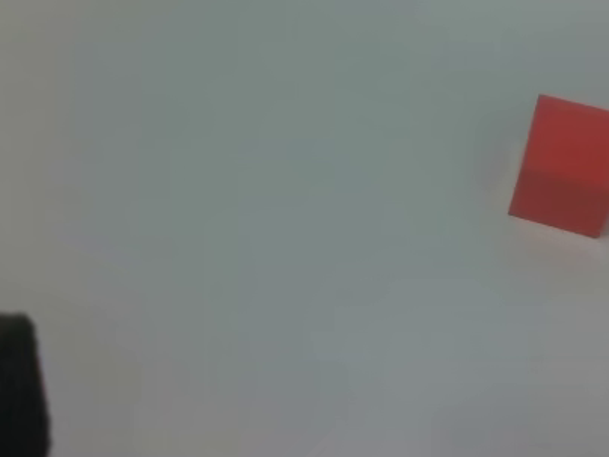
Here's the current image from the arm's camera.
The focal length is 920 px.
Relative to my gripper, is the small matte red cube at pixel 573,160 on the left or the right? Right, I think.
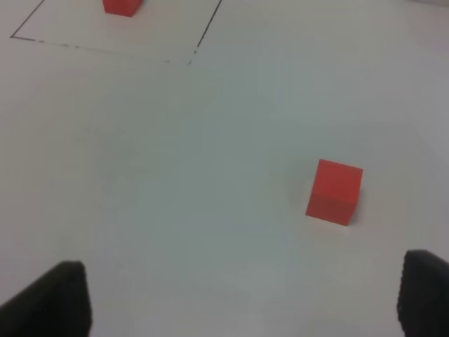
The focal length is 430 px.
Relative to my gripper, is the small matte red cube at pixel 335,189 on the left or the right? Right, I think.
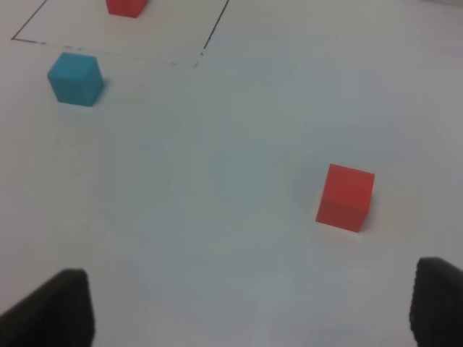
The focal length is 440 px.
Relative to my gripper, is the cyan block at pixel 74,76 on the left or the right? Left, I think.
